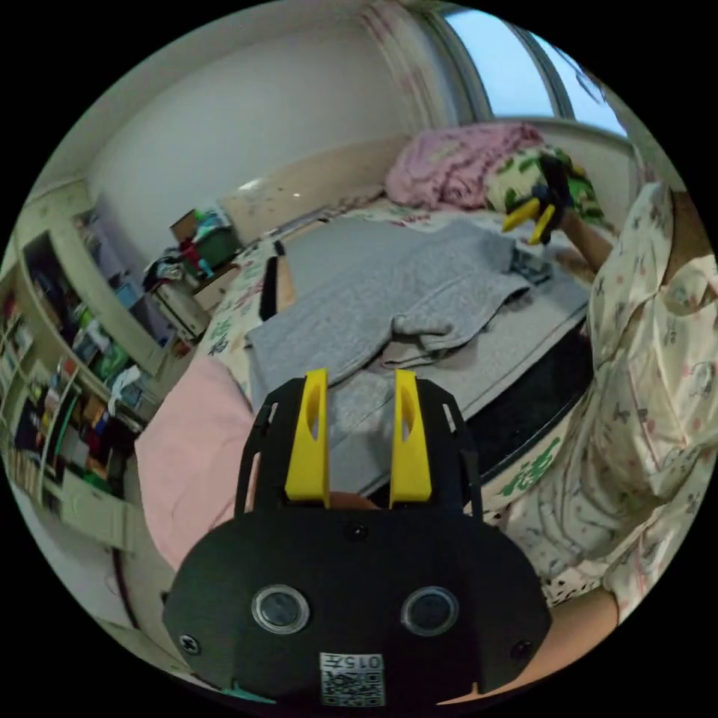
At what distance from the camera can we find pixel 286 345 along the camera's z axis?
44.8cm

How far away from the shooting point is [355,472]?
0.24 m

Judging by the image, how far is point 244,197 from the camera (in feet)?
5.31

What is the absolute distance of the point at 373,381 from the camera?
0.30 meters

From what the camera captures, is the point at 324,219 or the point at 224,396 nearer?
the point at 224,396

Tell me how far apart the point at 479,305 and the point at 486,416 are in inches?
7.25

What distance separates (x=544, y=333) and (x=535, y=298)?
0.10 m

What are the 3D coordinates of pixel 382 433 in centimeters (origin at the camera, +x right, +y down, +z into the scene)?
(2.7, 8.4, 25.8)

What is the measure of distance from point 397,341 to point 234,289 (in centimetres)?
119.9

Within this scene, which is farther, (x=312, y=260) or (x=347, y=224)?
(x=347, y=224)

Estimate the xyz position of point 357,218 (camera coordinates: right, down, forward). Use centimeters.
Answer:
(-2.4, -95.4, 116.5)

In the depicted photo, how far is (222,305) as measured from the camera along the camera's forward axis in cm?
96.8

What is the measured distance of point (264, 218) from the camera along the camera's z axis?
183.0 centimetres

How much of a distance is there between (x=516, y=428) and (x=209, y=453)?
45.6 centimetres

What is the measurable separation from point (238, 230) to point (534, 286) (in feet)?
8.74

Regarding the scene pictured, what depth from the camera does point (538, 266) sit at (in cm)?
36.4

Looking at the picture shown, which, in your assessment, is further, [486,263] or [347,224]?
[347,224]

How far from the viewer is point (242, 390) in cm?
43.7

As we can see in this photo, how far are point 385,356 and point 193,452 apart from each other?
384mm

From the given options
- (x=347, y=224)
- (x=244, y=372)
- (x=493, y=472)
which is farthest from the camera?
(x=347, y=224)

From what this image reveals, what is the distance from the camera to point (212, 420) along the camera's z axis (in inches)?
12.24

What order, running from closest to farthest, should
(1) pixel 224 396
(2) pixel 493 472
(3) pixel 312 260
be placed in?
(2) pixel 493 472 < (1) pixel 224 396 < (3) pixel 312 260

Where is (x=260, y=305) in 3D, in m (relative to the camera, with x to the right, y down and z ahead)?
(-0.338, -0.206, 0.646)
